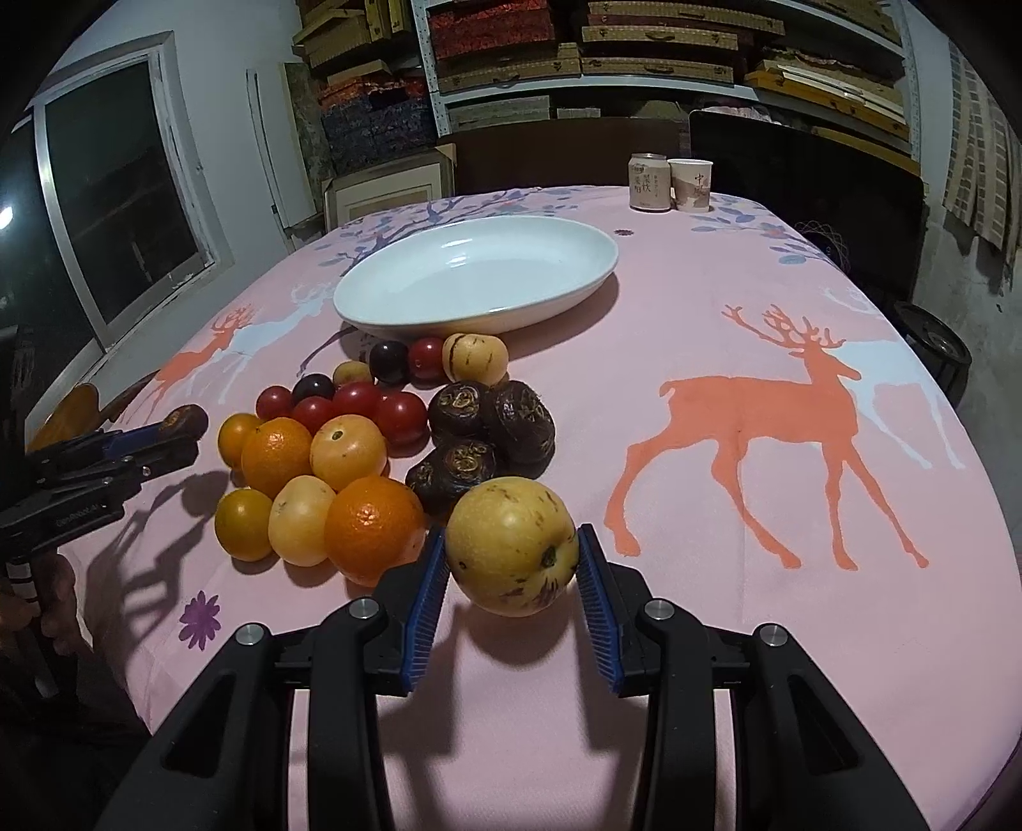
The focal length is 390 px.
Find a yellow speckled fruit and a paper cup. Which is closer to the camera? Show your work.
Yellow speckled fruit: at (511, 544), depth ≈ 10.4 cm
Paper cup: at (690, 184), depth ≈ 45.7 cm
Comparison: 10.4 < 45.7
Answer: yellow speckled fruit
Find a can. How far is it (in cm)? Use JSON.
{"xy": [649, 182], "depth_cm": 46.8}
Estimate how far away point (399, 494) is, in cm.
14.9
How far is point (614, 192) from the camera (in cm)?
57.5
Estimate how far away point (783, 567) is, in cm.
13.2
